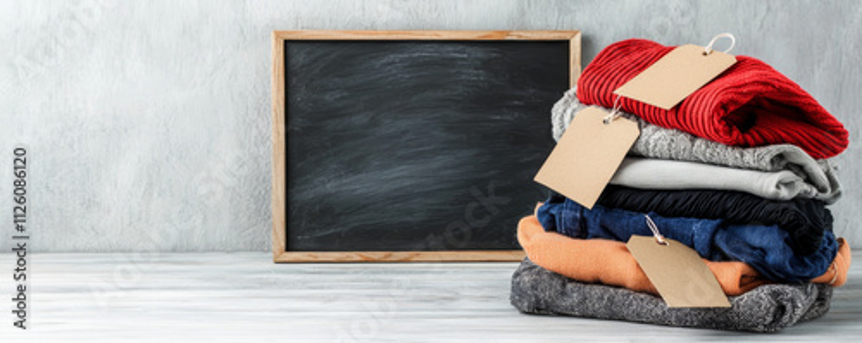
| the gray folded sweater at (x=655, y=311) camera depth | 4 ft |
| depth at the chalkboard | 5 ft |
| d(the chalkboard at (x=411, y=142), the gray folded sweater at (x=655, y=311)) | 2 ft |
| the navy blue folded garment at (x=695, y=236) depth from viewpoint | 4 ft |
| depth to the paper hang tag with string at (x=678, y=74) | 4 ft |
| the orange folded sweater at (x=628, y=268) depth value | 4 ft |
| the spot at (x=792, y=202) z-depth | 4 ft |
